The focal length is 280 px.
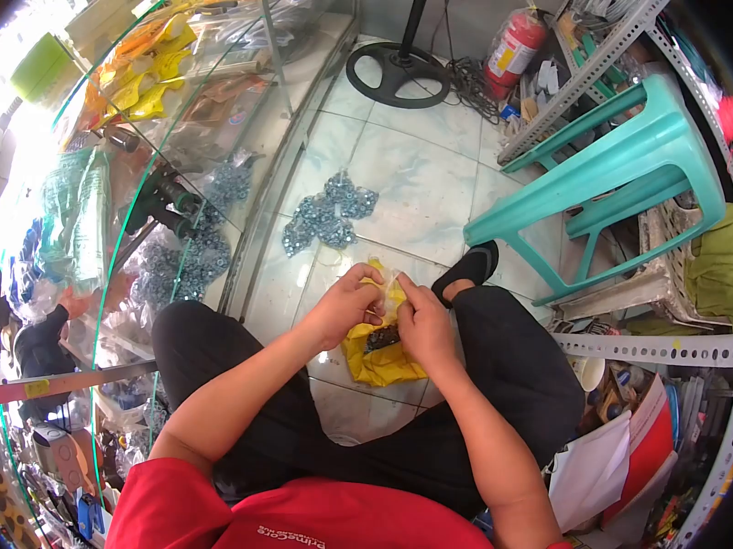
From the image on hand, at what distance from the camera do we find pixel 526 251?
0.653 metres

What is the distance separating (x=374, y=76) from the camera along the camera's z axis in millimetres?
883

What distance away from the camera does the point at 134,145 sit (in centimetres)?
25.1

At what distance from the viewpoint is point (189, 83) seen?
0.419 m

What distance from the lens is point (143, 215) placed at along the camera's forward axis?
38.6 centimetres

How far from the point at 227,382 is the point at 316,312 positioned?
0.145m

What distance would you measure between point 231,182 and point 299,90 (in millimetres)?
357

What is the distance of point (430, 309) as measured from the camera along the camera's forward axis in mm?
369

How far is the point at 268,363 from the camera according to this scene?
0.316 metres

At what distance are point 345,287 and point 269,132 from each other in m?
0.532

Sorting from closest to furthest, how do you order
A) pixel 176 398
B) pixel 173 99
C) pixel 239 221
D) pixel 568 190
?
pixel 173 99
pixel 176 398
pixel 568 190
pixel 239 221

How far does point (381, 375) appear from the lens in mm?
631

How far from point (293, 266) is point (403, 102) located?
0.685m

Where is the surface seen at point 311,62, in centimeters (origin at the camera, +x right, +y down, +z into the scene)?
(-16.9, -69.2, 71.0)

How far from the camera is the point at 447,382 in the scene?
1.121 feet

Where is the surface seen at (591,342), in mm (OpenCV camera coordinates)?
(388, 113, 357)

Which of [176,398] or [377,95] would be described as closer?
[176,398]

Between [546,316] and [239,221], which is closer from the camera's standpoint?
[239,221]

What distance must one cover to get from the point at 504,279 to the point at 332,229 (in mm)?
541

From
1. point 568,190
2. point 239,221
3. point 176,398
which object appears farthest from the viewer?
point 239,221

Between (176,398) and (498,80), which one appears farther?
(498,80)

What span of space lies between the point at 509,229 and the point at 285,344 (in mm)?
594

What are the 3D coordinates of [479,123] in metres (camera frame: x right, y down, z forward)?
(0.435, -0.573, 0.898)
